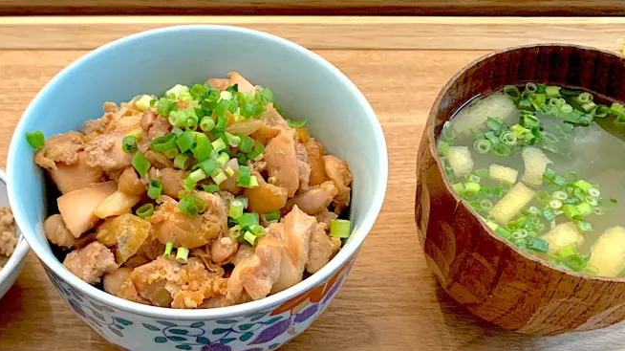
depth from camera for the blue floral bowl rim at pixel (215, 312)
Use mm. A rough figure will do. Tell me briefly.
Around 306 mm.
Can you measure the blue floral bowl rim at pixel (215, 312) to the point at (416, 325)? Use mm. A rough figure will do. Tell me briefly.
Just about 126 mm.
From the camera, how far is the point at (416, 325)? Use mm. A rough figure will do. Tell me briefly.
The point at (416, 325) sits about 394 mm away.
